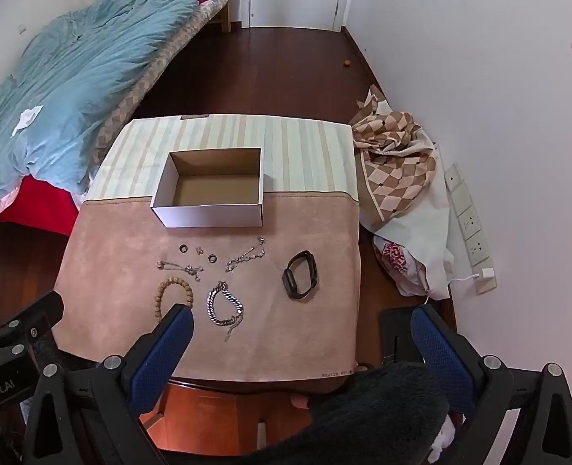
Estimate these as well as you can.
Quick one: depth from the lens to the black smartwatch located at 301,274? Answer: 41.1 cm
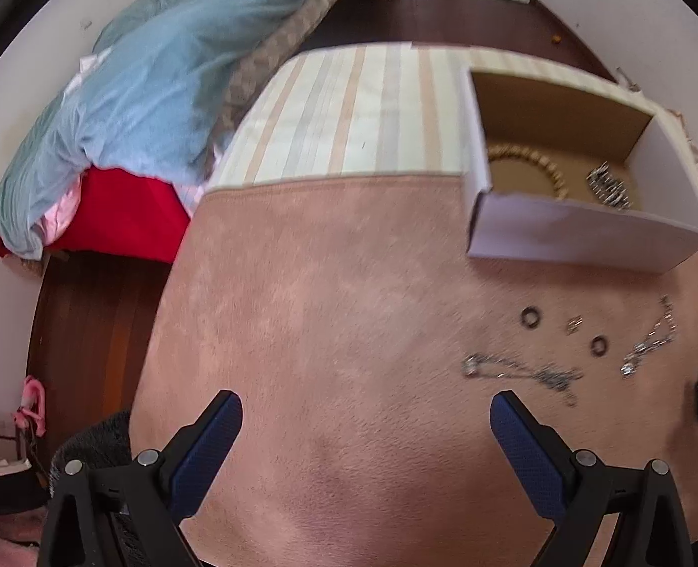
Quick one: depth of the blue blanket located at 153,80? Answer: 23.9 cm
